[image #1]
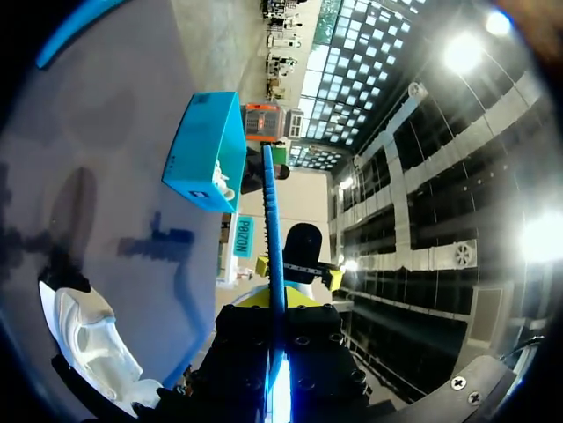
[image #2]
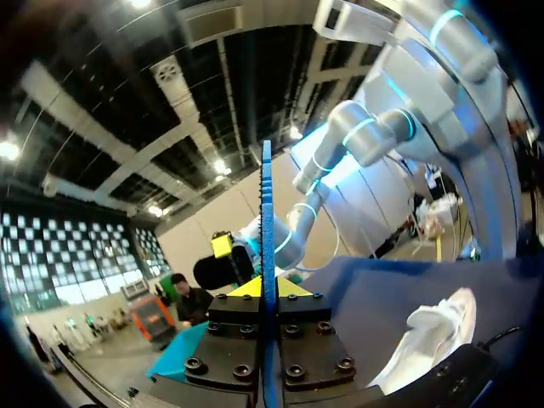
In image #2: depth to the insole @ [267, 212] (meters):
0.1
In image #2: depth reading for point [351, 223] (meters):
2.2
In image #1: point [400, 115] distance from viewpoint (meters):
5.0
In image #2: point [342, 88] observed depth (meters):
4.9
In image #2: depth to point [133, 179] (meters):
5.3
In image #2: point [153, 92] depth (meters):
3.3
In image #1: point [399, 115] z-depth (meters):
5.1
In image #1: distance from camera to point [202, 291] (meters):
0.7
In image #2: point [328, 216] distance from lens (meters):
2.2
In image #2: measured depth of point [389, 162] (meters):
2.4
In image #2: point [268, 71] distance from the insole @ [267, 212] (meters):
5.7
